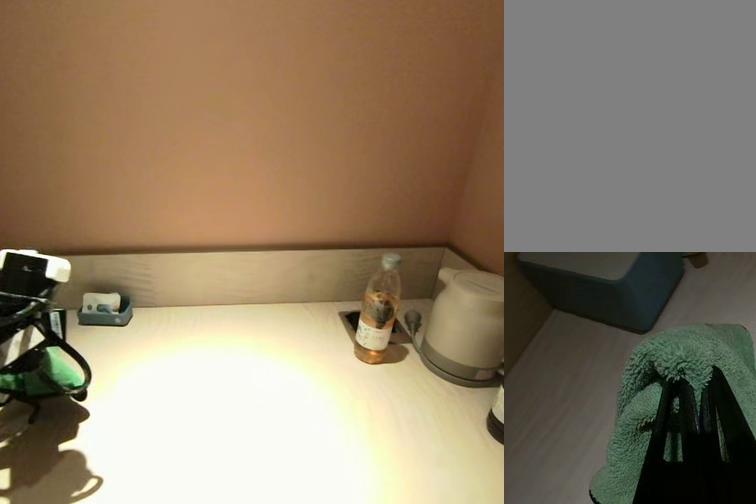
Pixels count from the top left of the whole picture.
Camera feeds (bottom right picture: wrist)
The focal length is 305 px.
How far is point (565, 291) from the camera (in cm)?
35.8
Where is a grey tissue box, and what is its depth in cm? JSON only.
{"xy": [600, 262], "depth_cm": 31.3}
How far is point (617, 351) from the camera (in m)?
0.372
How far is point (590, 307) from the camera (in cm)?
36.6
